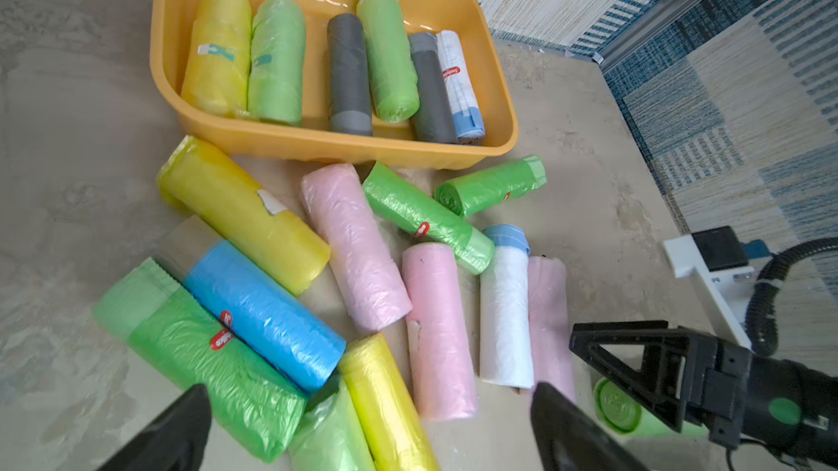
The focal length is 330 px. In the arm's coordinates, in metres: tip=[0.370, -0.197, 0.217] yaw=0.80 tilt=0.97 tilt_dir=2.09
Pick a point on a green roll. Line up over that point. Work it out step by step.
Green roll: pixel (148, 311)
Going straight down, the gripper lands at: (291, 387)
Offset right in the image ≈ -0.091 m
Offset up in the image ≈ 0.040 m
Image right, in the arm's axes = (cos(yaw), sin(yaw)) = (cos(0.80), sin(0.80)) = (0.697, 0.717)
Image up, in the arm's axes = (-sin(yaw), cos(yaw)) = (-0.717, 0.697)
Move = offset right × image right + offset up × image up = -0.091 × (0.697, 0.717) + 0.040 × (-0.717, 0.697) = (-0.092, -0.037) m
Target = tip + move = (0.370, -0.197) + (-0.092, -0.037) = (0.278, -0.234) m
Distance to move = √((-0.092)² + (-0.037)²) = 0.099 m
Lined up before moving (within 0.02 m)? 0.099 ≥ 0.02, so no
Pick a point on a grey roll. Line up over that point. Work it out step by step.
Grey roll: pixel (350, 98)
Going straight down, the gripper lands at: (291, 387)
Offset right in the image ≈ 0.030 m
Offset up in the image ≈ 0.232 m
Image right, in the arm's axes = (cos(yaw), sin(yaw)) = (cos(0.80), sin(0.80)) = (0.697, 0.717)
Image up, in the arm's axes = (-sin(yaw), cos(yaw)) = (-0.717, 0.697)
Move = offset right × image right + offset up × image up = 0.030 × (0.697, 0.717) + 0.232 × (-0.717, 0.697) = (-0.145, 0.183) m
Target = tip + move = (0.370, -0.197) + (-0.145, 0.183) = (0.225, -0.014) m
Distance to move = √((-0.145)² + 0.183²) = 0.233 m
Lined up before moving (within 0.02 m)? 0.233 ≥ 0.02, so no
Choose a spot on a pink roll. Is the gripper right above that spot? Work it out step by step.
Pink roll: pixel (438, 344)
Going straight down, the gripper lands at: (291, 387)
Offset right in the image ≈ 0.115 m
Offset up in the image ≈ 0.028 m
Image right, in the arm's axes = (cos(yaw), sin(yaw)) = (cos(0.80), sin(0.80)) = (0.697, 0.717)
Image up, in the arm's axes = (-sin(yaw), cos(yaw)) = (-0.717, 0.697)
Move = offset right × image right + offset up × image up = 0.115 × (0.697, 0.717) + 0.028 × (-0.717, 0.697) = (0.060, 0.102) m
Target = tip + move = (0.370, -0.197) + (0.060, 0.102) = (0.430, -0.095) m
Distance to move = √(0.060² + 0.102²) = 0.118 m
Lined up (within 0.02 m)? 0.118 ≥ 0.02, so no
